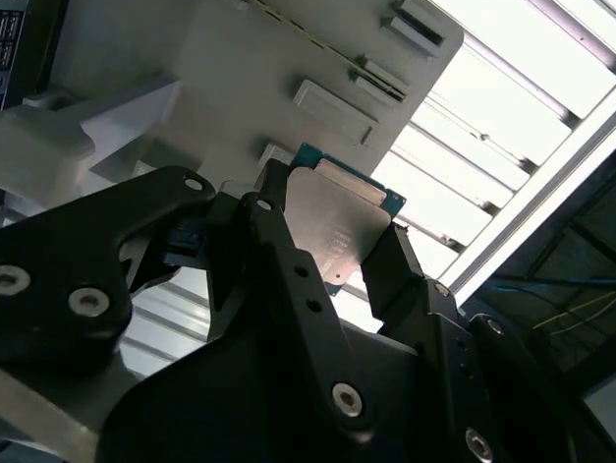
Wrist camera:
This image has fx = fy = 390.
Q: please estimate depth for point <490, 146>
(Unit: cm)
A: 27.7 cm or so.
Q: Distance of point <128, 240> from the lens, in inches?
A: 3.1 in from the camera.
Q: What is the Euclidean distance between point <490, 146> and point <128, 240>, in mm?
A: Around 267 mm, point to point.
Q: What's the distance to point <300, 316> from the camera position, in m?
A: Approximately 0.072 m.
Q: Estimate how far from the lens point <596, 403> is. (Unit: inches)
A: 45.2 in or so.
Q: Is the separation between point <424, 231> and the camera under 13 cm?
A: no
